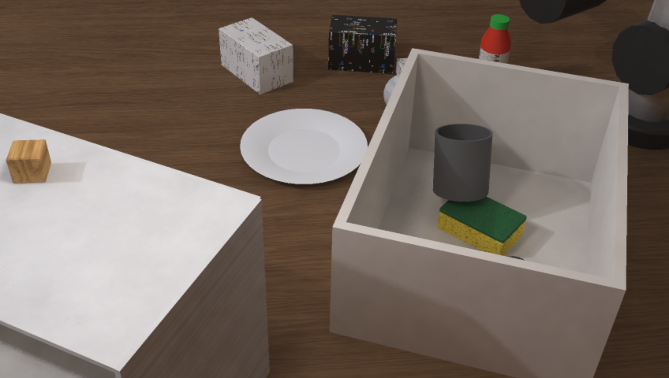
**Question:** The mug at 462,162 vs the box at 362,44, which is nearer the lens?
**Answer:** the mug

**Question:** Would you say the cube at 28,161 or the point at 288,181 is farther from the camera?
**Answer:** the point at 288,181

**Question:** I'd like the distance from the camera to the plate at 304,146. Give it in m.
**Answer:** about 1.22 meters

